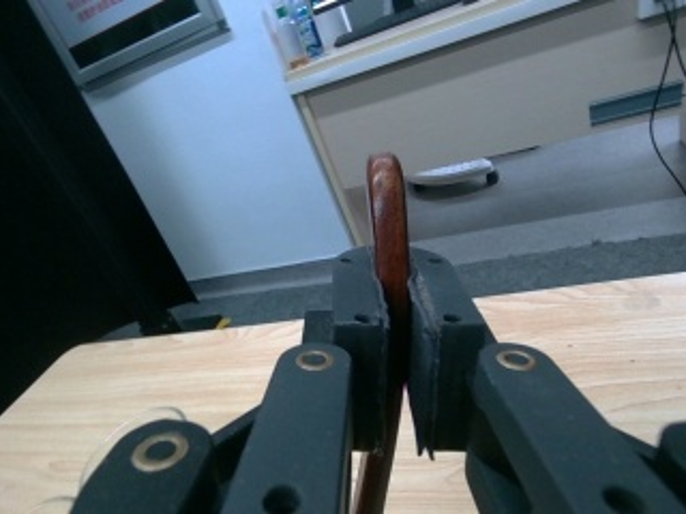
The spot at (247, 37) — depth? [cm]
138 cm
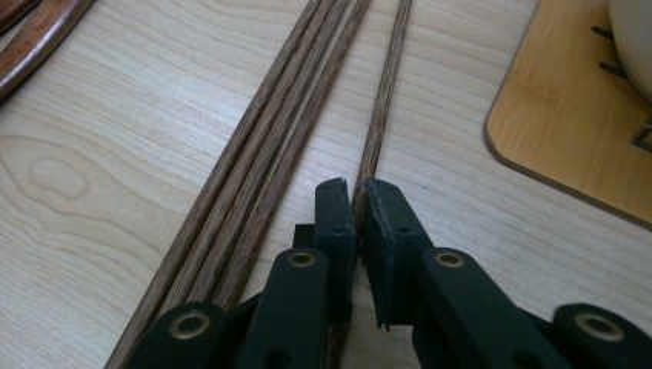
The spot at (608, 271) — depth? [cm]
11 cm
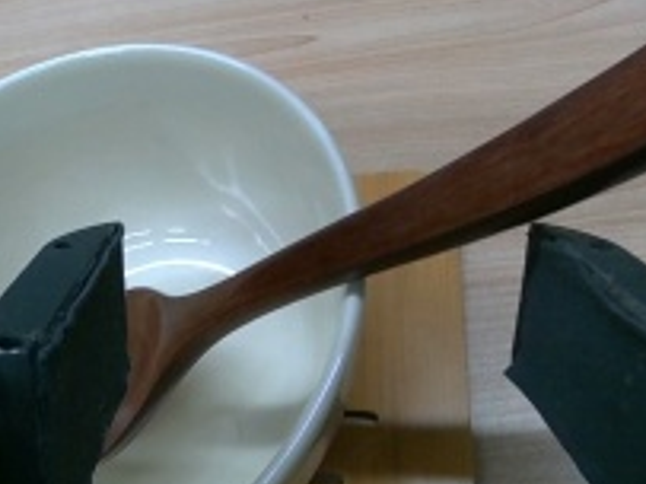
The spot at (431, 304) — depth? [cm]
18 cm
